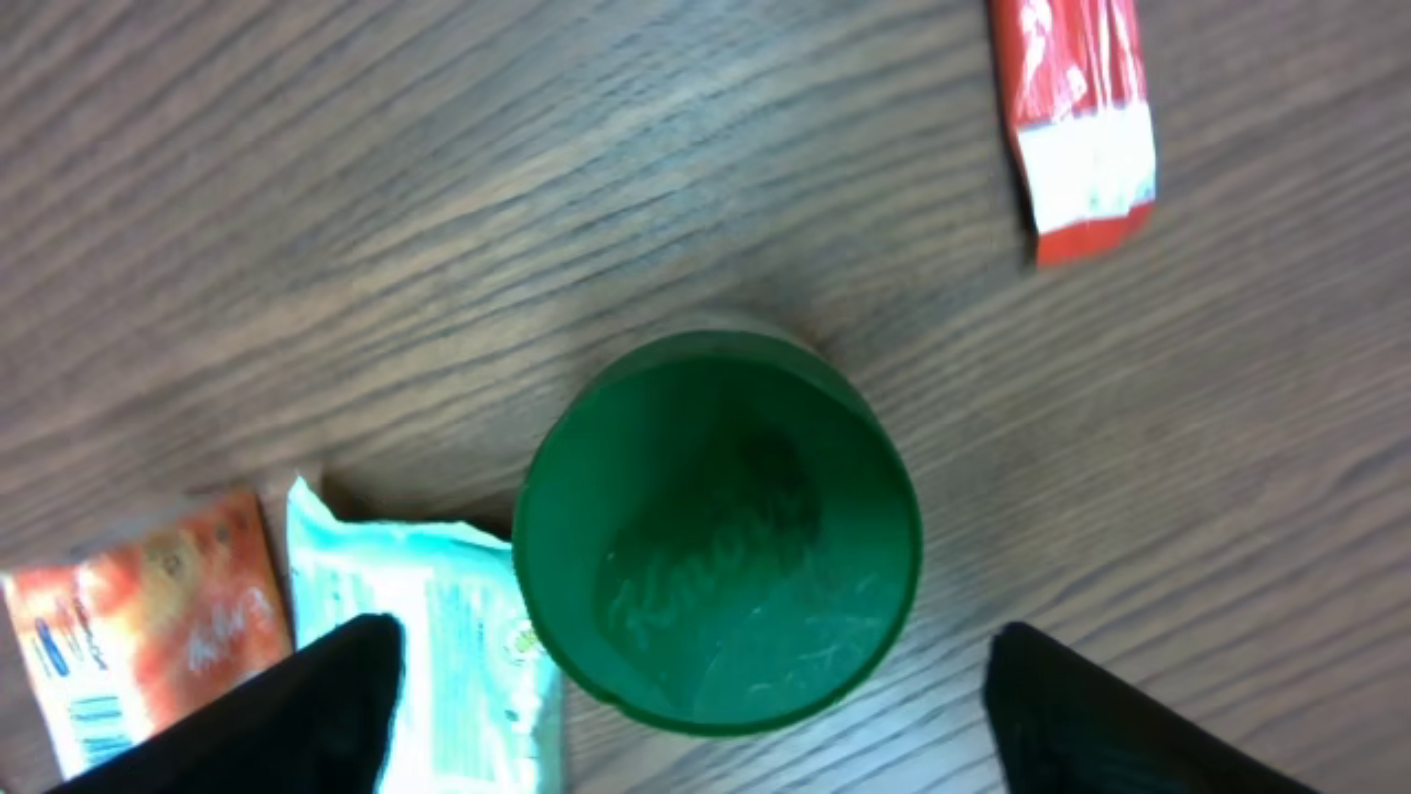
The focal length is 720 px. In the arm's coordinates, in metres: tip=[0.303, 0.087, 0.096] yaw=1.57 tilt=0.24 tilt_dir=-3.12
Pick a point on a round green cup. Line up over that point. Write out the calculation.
Round green cup: pixel (717, 517)
Where the gripper would land: (699, 600)
Gap right in the picture ~ 0.002 m
Gap up in the picture ~ 0.014 m
Picture right, in the arm's axes = (cos(yaw), sin(yaw)) = (cos(1.57), sin(1.57)) = (0.001, 1.000)
Picture up, in the arm's axes = (-sin(yaw), cos(yaw)) = (-1.000, 0.001)
Move = gap right * picture right + gap up * picture up = 0.002 * (0.001, 1.000) + 0.014 * (-1.000, 0.001) = (-0.014, 0.002) m
Goal = tip + move = (0.303, 0.087) + (-0.014, 0.002) = (0.289, 0.089) m
Distance to move = sqrt((-0.014)**2 + 0.002**2) = 0.014 m
Lined up before the move (within 0.02 m)? 0.014 < 0.02, so yes
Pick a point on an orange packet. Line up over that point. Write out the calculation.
Orange packet: pixel (148, 625)
Where the gripper would land: (699, 600)
Gap right in the picture ~ -0.126 m
Gap up in the picture ~ -0.030 m
Picture right, in the arm's axes = (cos(yaw), sin(yaw)) = (cos(1.57), sin(1.57)) = (0.001, 1.000)
Picture up, in the arm's axes = (-sin(yaw), cos(yaw)) = (-1.000, 0.001)
Move = gap right * picture right + gap up * picture up = -0.126 * (0.001, 1.000) + (-0.030) * (-1.000, 0.001) = (0.030, -0.126) m
Goal = tip + move = (0.303, 0.087) + (0.030, -0.126) = (0.333, -0.039) m
Distance to move = sqrt(0.030**2 + (-0.126)**2) = 0.130 m
Lined up before the move (within 0.02 m)? 0.130 >= 0.02, so no
